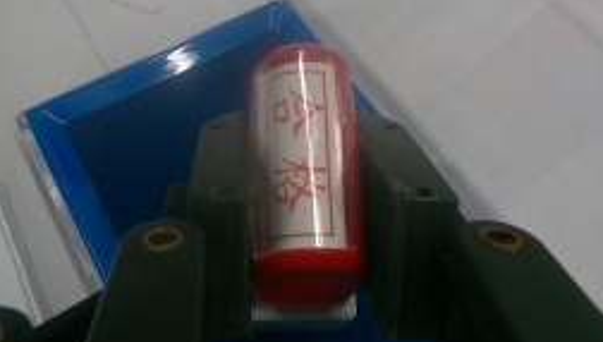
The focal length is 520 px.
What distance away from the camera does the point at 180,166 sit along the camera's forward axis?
0.436 feet

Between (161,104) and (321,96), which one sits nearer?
(321,96)

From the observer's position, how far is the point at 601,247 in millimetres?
156

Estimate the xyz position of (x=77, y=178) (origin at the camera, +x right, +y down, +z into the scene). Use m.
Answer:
(-0.057, 0.002, 0.127)

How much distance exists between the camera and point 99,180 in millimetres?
128

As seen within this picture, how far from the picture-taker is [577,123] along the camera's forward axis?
0.17 m

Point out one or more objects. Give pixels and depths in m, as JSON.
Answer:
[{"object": "red stamp", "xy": [305, 211], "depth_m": 0.080}]

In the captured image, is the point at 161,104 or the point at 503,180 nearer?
the point at 161,104

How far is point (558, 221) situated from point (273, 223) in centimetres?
11.0

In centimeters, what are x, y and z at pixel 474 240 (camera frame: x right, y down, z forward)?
(2.2, 0.9, 7.1)

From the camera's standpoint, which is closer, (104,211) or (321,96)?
(321,96)

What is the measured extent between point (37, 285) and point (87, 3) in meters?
0.10

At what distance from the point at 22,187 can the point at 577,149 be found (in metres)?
0.17

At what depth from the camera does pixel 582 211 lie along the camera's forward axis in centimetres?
16.0

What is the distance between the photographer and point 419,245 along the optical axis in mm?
75

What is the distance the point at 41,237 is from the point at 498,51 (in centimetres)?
15.6

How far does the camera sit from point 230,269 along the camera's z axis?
75 millimetres

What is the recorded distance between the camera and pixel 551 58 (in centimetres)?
18.3
